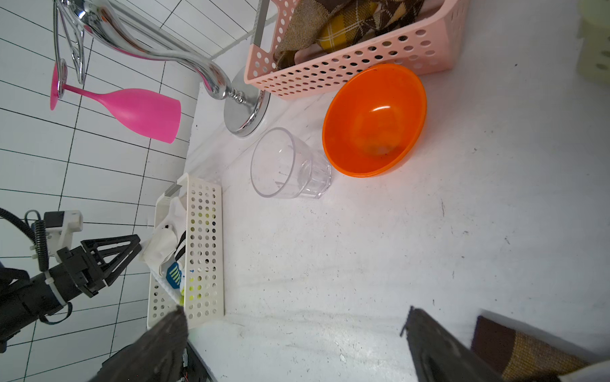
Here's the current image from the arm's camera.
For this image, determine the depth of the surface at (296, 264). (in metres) Roughly 0.345 m from the viewpoint.
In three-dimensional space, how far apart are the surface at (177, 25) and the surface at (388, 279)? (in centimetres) Around 79.0 cm.
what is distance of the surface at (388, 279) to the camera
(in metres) The camera is 0.256 m from the surface at (388, 279).
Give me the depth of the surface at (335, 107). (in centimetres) Maybe 27.3 cm.
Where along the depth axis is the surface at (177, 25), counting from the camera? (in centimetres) Around 62.7 cm.
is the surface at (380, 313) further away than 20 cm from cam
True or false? true
